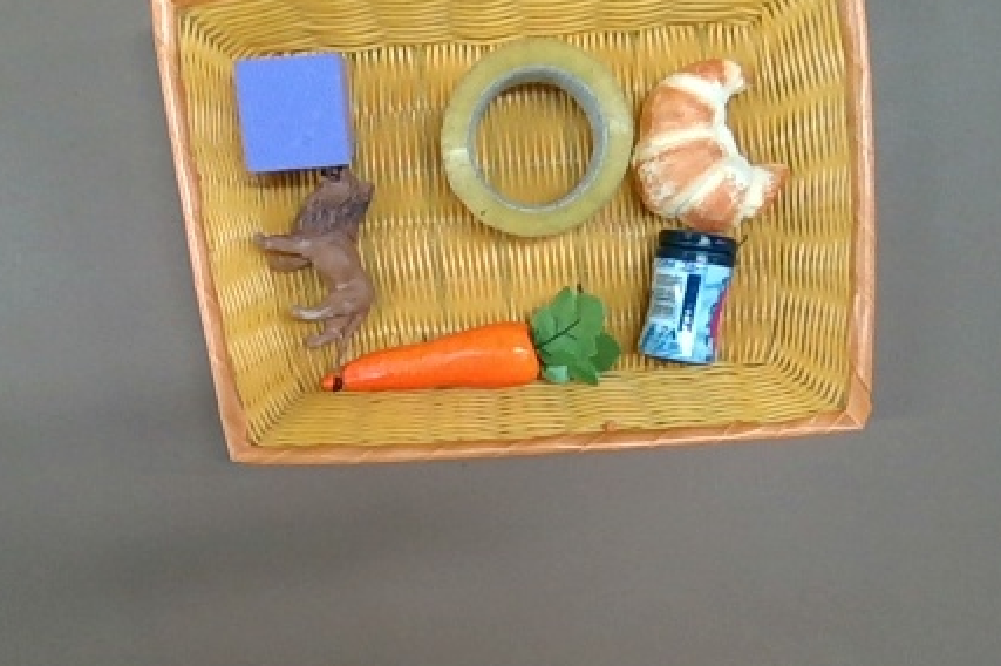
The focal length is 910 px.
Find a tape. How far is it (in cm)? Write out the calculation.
Position in the image: (530, 62)
Endpoints: (462, 201), (610, 74)
Apparent size = √((610 − 462)² + (201 − 74)²) = 195 px
Real size ≈ 11.1 cm
Depth = focal length × real size / apparent size = 910 × 11.1 / 195 = 51.8 cm
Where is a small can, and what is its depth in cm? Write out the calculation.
Position in the image: (692, 268)
Endpoints: (676, 359), (699, 232)
Apparent size = √((699 − 676)² + (359 − 232)²) = 129 px
Real size ≈ 7.7 cm
Depth = focal length × real size / apparent size = 910 × 7.7 / 129 = 54.3 cm
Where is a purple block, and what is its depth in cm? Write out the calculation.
Position in the image: (289, 97)
Endpoints: (289, 57), (299, 169)
Apparent size = √((299 − 289)² + (169 − 57)²) = 112 px
Real size ≈ 6.1 cm
Depth = focal length × real size / apparent size = 910 × 6.1 / 112 = 49.6 cm
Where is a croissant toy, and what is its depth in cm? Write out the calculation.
Position in the image: (692, 170)
Endpoints: (667, 78), (733, 226)
Apparent size = √((733 − 667)² + (226 − 78)²) = 162 px
Real size ≈ 9.5 cm
Depth = focal length × real size / apparent size = 910 × 9.5 / 162 = 53.4 cm
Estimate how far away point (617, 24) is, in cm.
54.8
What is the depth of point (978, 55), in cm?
54.7
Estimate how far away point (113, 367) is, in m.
0.62
